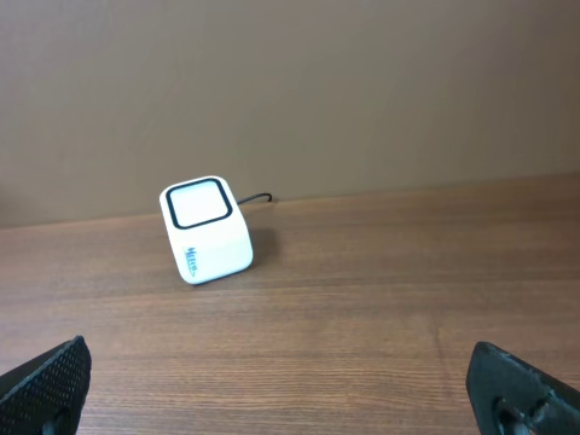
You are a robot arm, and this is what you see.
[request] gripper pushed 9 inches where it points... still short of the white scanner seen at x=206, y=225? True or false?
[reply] true
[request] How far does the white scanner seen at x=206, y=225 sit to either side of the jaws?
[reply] 3.4 inches to the left
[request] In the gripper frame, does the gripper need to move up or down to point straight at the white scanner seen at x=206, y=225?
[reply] down
